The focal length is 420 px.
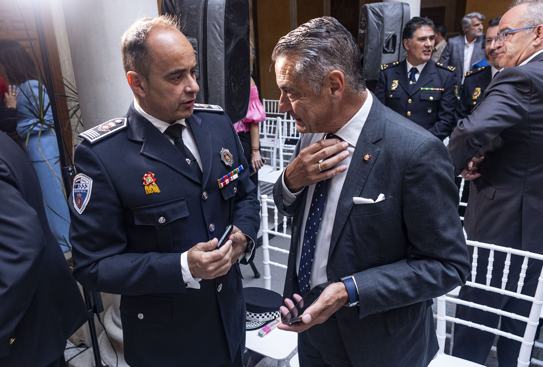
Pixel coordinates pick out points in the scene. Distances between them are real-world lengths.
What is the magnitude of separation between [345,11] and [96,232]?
29.6 feet

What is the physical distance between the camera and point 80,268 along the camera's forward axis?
1.24 meters

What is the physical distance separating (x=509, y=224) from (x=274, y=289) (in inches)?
67.4

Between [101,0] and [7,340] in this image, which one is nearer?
[7,340]

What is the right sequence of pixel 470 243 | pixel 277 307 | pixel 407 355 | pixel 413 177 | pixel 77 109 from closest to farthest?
pixel 413 177, pixel 407 355, pixel 470 243, pixel 277 307, pixel 77 109

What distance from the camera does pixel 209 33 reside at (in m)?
1.91

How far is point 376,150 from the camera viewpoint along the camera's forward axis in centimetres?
106

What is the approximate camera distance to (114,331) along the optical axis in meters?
2.19

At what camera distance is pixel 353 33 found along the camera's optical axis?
374 inches

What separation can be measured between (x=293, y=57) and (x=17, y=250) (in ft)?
2.92

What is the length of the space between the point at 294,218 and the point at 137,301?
57 cm

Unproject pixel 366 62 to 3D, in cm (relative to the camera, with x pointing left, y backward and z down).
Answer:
(-97, -432, -123)

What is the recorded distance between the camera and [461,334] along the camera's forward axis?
81.5 inches

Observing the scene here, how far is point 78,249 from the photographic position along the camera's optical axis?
1222mm

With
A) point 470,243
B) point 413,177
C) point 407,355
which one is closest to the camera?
point 413,177

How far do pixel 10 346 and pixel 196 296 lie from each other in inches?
21.5

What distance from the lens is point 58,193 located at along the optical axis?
9.98 ft

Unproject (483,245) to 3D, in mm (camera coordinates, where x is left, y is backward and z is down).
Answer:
(-845, -1679, 246)

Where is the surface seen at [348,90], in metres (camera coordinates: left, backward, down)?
(-0.20, -1.08, -0.24)

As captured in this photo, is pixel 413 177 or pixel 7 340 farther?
pixel 7 340

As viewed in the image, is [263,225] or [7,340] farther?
[263,225]

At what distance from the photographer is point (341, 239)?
1087mm

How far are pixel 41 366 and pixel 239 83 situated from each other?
57.7 inches
